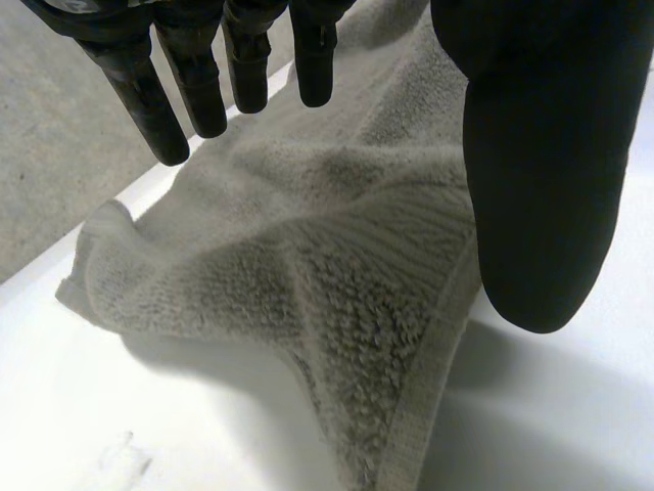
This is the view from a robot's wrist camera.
> From the camera, how far is the spot at x=91, y=394?
a: 7.7 cm b: 22.4 cm c: 13.1 cm d: 4.5 cm
b
> From the camera, how far is the spot at x=51, y=382?
a: 40.2 cm b: 17.1 cm c: 26.2 cm d: 11.2 cm
c
> From the camera, how far is the spot at x=22, y=132?
a: 57.7 cm b: 32.0 cm
a
> From the camera, how far is the spot at x=86, y=342?
a: 14.1 cm b: 55.9 cm c: 28.1 cm d: 111.3 cm
c
> From the camera, how far is the spot at x=41, y=216?
a: 60.7 cm b: 91.9 cm c: 139.1 cm
a
